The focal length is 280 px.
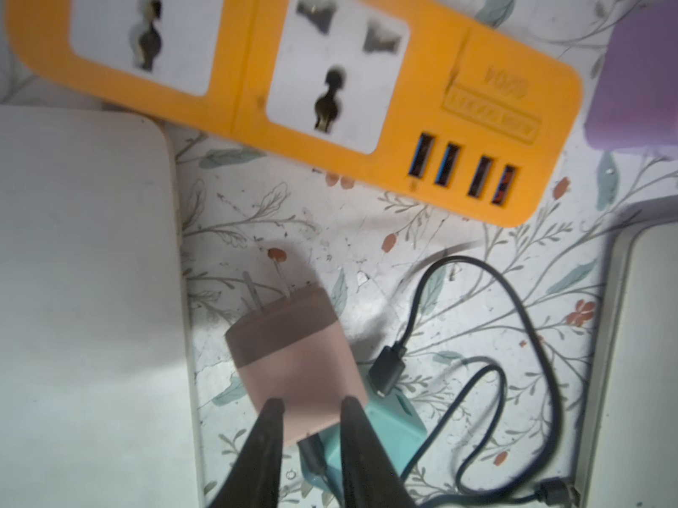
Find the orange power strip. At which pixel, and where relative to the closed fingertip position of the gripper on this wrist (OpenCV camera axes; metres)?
(239, 87), offset (-0.020, -0.092, -0.020)

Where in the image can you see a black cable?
[390, 367]

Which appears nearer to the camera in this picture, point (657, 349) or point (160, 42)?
point (160, 42)

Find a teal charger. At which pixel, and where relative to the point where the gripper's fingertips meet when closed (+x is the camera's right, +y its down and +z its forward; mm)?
(394, 430), offset (22, -3, -14)

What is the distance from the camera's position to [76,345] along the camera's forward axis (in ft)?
0.328

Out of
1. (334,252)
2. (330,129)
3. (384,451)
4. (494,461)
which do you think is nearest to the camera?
(384,451)

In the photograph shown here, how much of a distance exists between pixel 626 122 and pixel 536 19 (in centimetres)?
5.2

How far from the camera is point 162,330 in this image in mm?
105

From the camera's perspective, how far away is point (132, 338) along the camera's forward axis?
103 millimetres

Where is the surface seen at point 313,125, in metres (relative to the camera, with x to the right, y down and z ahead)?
(-0.008, -0.035, 0.082)

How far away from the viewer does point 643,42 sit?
11.7cm

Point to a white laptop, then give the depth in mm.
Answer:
(42, 263), 91 mm

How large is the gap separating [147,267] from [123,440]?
74 mm

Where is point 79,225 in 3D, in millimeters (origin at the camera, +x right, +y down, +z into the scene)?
(-88, -9, 90)

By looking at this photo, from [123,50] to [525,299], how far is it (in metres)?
0.174

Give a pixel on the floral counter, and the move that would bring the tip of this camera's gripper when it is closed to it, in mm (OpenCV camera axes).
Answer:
(328, 246), offset (2, -53, 24)

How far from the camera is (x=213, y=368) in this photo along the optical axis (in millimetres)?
124

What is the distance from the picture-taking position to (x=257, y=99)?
7.7cm

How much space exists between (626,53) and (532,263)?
0.082 metres

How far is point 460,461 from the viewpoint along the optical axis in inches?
6.46

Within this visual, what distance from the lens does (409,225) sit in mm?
122

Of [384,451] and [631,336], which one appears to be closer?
[384,451]
